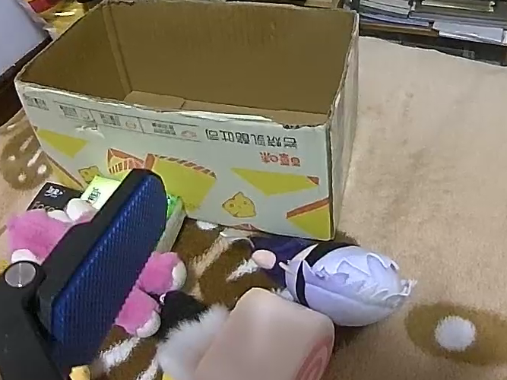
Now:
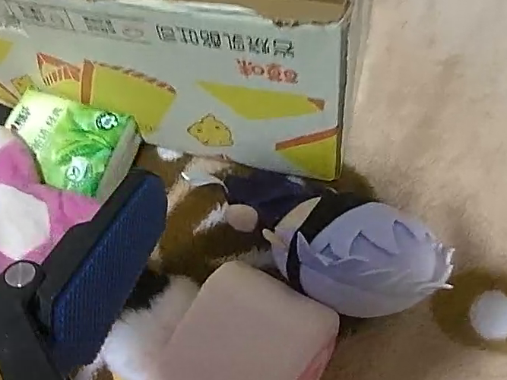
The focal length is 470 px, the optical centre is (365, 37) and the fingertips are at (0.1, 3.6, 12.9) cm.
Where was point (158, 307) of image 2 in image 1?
[199, 323]
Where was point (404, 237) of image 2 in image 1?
[375, 265]
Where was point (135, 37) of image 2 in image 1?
[189, 137]
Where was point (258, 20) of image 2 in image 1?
[273, 124]
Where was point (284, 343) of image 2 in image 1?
[294, 339]
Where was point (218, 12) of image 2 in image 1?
[246, 120]
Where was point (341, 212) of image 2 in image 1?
[331, 250]
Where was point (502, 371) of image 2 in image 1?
[464, 375]
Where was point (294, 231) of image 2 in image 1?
[300, 261]
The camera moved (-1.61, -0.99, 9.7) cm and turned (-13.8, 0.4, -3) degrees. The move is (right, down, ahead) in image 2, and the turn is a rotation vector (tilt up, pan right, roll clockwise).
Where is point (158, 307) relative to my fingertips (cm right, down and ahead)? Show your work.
Match in image 1: (199, 323)
Lens distortion: too large to triangulate
Estimated depth ≈ 15.6 cm
Right of the camera ≈ -8.5 cm
Down from the camera ≈ 11.1 cm
Offset = (right, down, depth) − fingertips = (-8.5, 11.1, 15.6) − (0.1, 3.6, 12.9) = (-8.6, 7.5, 2.7) cm
Would closing now pinch that exact spot? no
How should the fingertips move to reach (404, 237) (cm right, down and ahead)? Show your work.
Match in image 1: (375, 265)
Lens distortion: too large to triangulate
Estimated depth ≈ 16.8 cm
Right of the camera ≈ 1.5 cm
Down from the camera ≈ 7.6 cm
Offset = (right, down, depth) − fingertips = (1.5, 7.6, 16.8) − (0.1, 3.6, 12.9) = (1.4, 4.0, 3.9) cm
Would closing now pinch that exact spot? no
